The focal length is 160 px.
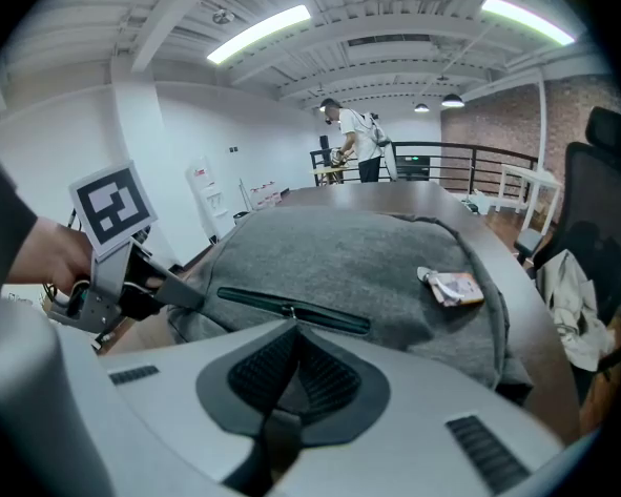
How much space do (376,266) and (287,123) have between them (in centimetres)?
500.7

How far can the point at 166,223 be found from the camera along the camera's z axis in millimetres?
1500

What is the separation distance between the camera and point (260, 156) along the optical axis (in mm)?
2965

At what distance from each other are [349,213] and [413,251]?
102mm

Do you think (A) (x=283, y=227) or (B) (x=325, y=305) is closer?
(B) (x=325, y=305)

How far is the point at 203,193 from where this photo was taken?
181.7cm

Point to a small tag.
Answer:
(454, 287)

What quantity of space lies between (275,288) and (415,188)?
2.513 ft

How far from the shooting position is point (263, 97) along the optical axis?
284.1cm

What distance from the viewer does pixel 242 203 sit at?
8.750ft

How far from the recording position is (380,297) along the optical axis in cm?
13.4

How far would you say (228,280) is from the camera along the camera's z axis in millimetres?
162

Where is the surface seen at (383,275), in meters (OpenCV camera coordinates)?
(0.071, 0.027, 0.148)

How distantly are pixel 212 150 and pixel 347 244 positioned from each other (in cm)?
293.4

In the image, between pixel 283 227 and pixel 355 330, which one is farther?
pixel 283 227

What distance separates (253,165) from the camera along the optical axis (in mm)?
2848

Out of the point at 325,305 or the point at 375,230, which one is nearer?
the point at 325,305

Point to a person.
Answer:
(359,144)

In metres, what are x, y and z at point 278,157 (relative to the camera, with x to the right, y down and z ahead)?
(-0.754, -2.249, 3.486)
